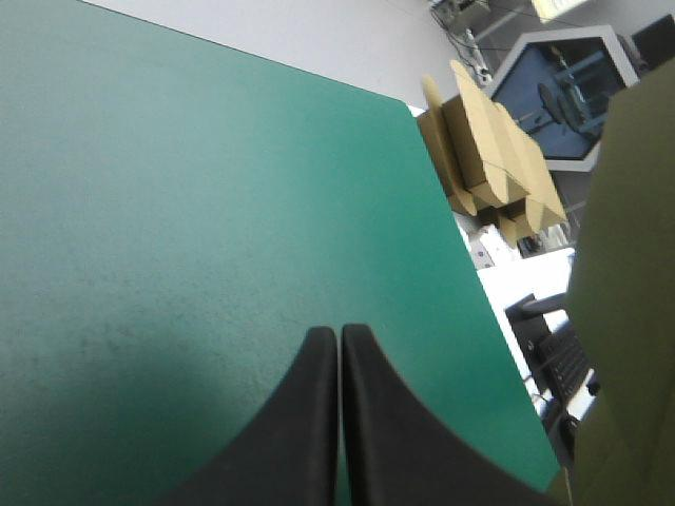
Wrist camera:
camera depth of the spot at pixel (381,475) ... 6.4 cm
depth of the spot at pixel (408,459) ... 6.8 cm
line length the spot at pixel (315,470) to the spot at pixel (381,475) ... 0.8 cm
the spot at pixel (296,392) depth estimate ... 8.7 cm
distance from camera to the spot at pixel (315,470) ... 6.6 cm
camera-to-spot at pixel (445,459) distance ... 6.8 cm
